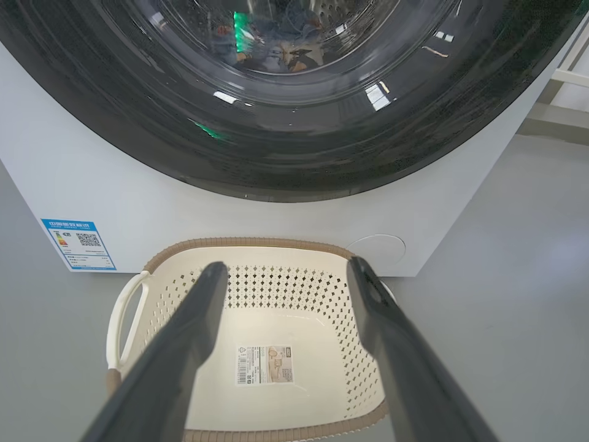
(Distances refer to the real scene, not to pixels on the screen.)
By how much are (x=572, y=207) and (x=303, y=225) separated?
2.904 feet

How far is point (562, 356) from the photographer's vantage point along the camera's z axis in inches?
18.99

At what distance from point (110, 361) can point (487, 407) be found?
0.474 metres

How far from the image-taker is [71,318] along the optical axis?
423mm

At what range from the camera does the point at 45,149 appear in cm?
29.9

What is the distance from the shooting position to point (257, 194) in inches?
12.48

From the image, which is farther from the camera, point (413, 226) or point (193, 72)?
point (413, 226)

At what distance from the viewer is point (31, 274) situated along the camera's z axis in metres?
0.457

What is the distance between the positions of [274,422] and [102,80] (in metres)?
0.401

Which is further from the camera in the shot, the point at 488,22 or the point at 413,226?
the point at 413,226

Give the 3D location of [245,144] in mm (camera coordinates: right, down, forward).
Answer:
(-47, -73, 284)

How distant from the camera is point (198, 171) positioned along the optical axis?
292 mm

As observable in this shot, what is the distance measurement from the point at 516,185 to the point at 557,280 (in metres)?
0.365

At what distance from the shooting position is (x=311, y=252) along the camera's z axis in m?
0.411

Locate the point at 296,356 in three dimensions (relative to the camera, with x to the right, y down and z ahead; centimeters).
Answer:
(0.2, 19.2, 42.6)

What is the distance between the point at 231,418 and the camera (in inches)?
14.15
